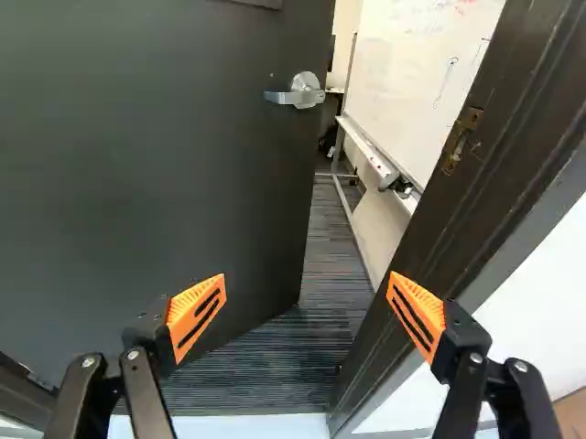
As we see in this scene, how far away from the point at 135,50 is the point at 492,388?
0.584 metres

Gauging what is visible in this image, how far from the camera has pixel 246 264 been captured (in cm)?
79.5

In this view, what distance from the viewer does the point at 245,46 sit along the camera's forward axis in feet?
1.458

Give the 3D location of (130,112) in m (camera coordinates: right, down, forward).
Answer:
(-0.313, -0.215, 0.395)

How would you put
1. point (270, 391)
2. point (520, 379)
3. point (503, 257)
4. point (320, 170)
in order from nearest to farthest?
point (520, 379)
point (503, 257)
point (270, 391)
point (320, 170)

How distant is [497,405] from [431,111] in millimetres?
914

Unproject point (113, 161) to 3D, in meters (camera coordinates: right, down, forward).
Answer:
(-0.363, -0.131, 0.419)

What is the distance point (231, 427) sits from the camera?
75.6 centimetres

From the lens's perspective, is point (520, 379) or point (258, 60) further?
point (258, 60)

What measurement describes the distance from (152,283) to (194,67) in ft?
1.804

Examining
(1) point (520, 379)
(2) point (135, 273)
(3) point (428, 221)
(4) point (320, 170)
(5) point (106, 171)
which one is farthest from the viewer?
(4) point (320, 170)

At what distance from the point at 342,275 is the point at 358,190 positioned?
1169 millimetres

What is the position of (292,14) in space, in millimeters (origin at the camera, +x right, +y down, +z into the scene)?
(-17, -462, 460)

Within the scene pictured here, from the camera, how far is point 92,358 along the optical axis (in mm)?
101

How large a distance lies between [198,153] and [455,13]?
86.8 centimetres

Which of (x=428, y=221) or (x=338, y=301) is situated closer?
(x=428, y=221)

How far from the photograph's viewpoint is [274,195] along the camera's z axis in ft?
2.290

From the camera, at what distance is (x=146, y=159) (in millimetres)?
449

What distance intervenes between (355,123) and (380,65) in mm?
425

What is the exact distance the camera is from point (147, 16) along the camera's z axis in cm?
34.2

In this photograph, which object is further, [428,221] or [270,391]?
[270,391]

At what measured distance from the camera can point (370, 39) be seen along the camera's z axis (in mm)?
1304

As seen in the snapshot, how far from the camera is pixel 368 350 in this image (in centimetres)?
44.7
